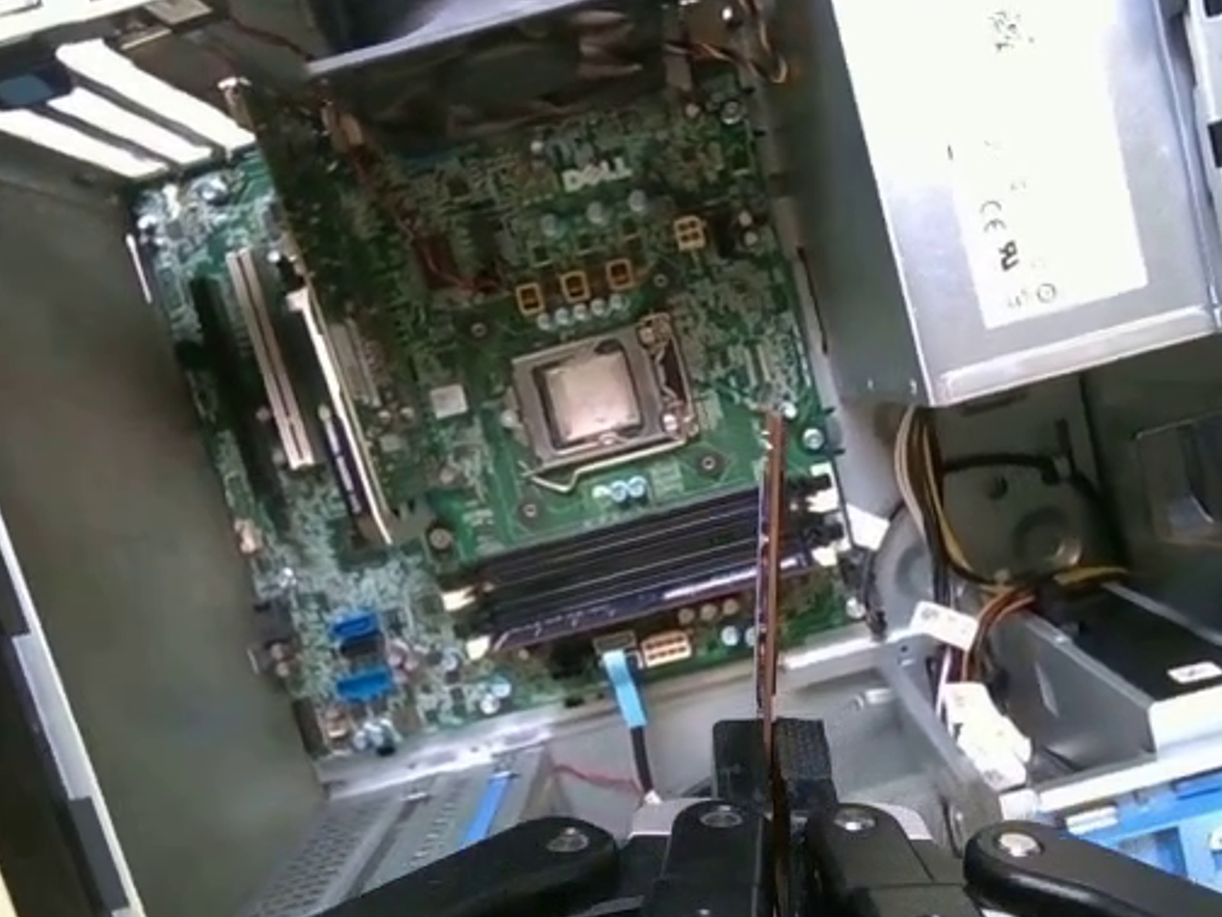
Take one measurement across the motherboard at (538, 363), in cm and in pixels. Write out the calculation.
True size ≈ 24.4 cm
Edges: (209, 448), (796, 298)
Size in pixels = √((796 - 209)² + (448 - 298)²) = 606 px
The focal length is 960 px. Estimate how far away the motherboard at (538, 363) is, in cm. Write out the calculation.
Distance from the camera = focal length × true size / size in pixels = 960 × 24.4 / 606 = 38.7 cm
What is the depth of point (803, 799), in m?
0.136
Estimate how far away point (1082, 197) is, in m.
0.238
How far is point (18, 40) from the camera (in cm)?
22.0
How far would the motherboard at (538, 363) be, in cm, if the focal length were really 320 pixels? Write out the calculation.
Distance from the camera = focal length × true size / size in pixels = 320 × 24.4 / 606 = 12.9 cm
